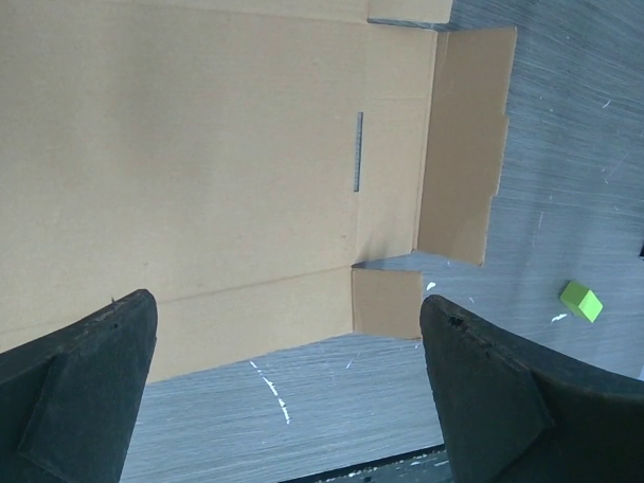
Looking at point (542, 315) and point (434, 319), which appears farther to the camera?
point (542, 315)

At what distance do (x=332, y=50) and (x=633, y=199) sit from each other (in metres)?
0.463

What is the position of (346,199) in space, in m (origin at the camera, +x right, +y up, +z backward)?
(0.018, 0.032, -0.355)

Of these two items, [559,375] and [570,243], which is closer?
[559,375]

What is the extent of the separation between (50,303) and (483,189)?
1.015ft

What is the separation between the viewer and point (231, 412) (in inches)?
14.10

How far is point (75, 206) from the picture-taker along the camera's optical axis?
0.844 feet

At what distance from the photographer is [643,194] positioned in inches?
23.01

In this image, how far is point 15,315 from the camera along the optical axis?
0.256 m

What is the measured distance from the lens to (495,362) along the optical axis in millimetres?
95

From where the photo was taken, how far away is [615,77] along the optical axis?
1.592ft

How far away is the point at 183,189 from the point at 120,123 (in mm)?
54

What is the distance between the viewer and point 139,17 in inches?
9.74

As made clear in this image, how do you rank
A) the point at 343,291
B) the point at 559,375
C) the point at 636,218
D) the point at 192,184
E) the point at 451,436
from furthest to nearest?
the point at 636,218 > the point at 343,291 > the point at 192,184 > the point at 451,436 > the point at 559,375

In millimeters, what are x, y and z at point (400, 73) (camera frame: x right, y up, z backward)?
(58, 126, -348)

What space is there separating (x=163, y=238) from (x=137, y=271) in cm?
2.7

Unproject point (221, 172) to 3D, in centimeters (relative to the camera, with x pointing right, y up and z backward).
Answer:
(-6.6, 4.5, -29.7)

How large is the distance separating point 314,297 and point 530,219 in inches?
10.10

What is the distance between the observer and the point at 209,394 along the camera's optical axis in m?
0.342

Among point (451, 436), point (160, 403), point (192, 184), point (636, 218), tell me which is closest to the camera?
point (451, 436)

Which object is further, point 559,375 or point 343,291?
point 343,291

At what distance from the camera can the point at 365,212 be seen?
1.208 ft

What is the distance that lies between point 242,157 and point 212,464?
247 mm
